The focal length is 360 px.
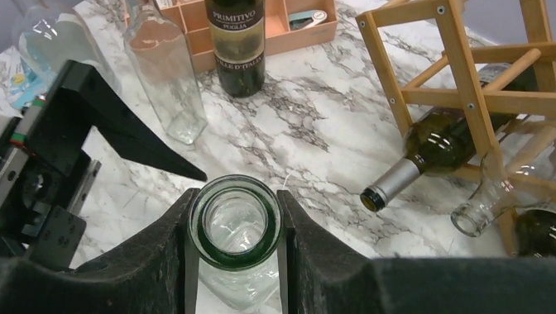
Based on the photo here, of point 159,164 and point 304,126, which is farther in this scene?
point 304,126

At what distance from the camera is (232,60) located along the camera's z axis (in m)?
0.479

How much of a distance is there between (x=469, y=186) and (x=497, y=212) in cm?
18.0

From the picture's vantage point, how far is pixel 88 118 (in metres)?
0.224

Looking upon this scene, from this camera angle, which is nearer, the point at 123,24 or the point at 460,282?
the point at 460,282

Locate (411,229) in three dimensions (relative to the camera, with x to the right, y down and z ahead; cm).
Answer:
(17.2, 9.3, 47.7)

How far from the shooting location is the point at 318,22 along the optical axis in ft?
1.972

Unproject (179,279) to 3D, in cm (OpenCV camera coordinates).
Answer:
(-2.8, 3.4, 9.8)

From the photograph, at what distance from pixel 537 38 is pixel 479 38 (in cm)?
24.9

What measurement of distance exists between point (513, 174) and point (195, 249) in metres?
0.333

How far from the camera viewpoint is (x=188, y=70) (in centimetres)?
41.3

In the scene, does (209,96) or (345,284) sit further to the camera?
(209,96)

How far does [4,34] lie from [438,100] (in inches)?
28.71

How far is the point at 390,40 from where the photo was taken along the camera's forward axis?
0.626 m

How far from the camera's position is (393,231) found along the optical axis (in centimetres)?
47.4

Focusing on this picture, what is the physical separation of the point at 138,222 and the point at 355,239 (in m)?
0.285

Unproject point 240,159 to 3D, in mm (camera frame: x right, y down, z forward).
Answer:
(-55, 4, 514)

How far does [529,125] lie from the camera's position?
0.379 meters

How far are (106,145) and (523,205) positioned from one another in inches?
20.38

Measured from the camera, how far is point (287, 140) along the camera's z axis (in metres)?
0.531

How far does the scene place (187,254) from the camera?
111 mm

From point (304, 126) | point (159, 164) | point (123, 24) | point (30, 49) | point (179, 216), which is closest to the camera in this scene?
point (179, 216)

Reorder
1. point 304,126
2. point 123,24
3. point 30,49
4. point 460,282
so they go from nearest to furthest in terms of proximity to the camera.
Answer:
point 460,282
point 30,49
point 304,126
point 123,24
